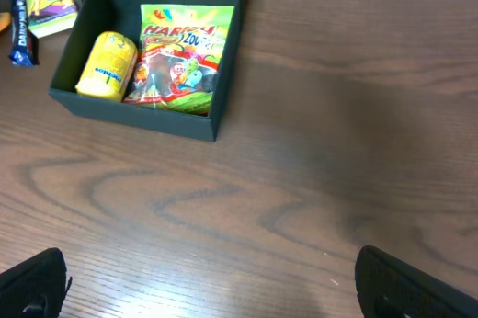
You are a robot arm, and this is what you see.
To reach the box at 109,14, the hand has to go left.
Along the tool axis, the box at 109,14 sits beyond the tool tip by 16.2 inches.
